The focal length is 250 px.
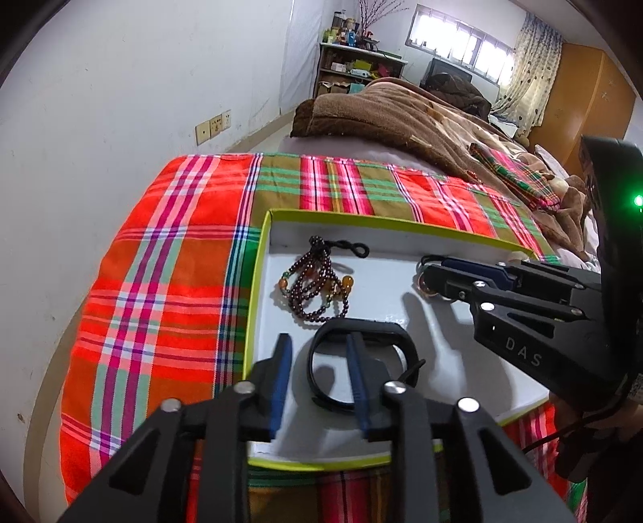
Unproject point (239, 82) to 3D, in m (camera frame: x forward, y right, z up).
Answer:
(0.858, -0.367, 0.914)

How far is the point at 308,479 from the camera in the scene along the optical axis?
96 millimetres

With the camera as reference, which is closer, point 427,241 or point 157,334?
point 157,334

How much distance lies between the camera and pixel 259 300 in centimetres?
13.6

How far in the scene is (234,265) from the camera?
0.548ft

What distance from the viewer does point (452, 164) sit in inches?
14.00

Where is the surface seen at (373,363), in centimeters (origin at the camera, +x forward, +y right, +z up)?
(9.2, 2.2, -3.5)

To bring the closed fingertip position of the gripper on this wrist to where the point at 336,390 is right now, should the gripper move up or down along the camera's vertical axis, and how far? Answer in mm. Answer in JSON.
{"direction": "down", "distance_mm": 29}

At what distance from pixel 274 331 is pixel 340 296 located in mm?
49

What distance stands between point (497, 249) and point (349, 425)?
0.208 metres

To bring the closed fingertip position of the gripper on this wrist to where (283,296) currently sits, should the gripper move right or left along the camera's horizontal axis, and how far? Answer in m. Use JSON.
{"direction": "left", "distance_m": 0.022}

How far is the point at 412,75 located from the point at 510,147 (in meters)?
1.243

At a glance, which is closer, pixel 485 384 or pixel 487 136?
pixel 485 384

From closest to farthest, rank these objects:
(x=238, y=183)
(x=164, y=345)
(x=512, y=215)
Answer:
(x=164, y=345), (x=238, y=183), (x=512, y=215)

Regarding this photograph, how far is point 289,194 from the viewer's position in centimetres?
21.6

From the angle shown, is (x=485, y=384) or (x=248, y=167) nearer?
(x=485, y=384)

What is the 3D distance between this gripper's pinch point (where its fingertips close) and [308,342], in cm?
1.4

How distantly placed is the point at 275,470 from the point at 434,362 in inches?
4.65

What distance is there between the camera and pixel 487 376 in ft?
0.459

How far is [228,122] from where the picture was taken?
3.122 ft

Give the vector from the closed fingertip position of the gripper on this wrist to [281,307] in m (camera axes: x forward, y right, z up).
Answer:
(0.024, -0.023, 0.015)

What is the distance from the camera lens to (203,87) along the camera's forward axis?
0.673 m

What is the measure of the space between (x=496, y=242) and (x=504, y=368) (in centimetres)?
11.7

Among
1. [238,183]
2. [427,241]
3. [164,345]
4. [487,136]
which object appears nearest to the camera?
[164,345]

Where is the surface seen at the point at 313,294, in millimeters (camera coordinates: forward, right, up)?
(156, -3, -11)

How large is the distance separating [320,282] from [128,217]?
7.62 inches

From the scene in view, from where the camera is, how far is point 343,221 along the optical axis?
0.172 m
